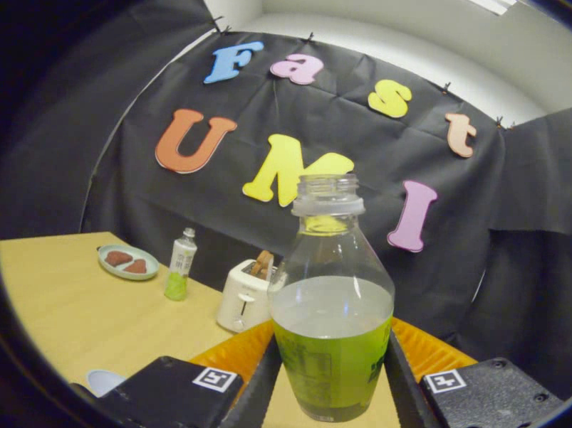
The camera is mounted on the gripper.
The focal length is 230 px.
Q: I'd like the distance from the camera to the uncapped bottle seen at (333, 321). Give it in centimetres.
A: Roughly 8.4 centimetres from the viewpoint.
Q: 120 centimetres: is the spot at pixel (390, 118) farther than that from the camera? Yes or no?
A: No.
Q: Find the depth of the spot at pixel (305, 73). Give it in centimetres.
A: Somewhere near 86.0 centimetres.
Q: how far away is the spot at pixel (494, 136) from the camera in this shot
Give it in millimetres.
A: 788 millimetres.
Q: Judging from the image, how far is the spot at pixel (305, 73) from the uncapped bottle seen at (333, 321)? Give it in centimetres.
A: Close to 110.8 centimetres.
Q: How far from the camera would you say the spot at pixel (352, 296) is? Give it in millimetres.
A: It's roughly 88 millimetres from the lens.
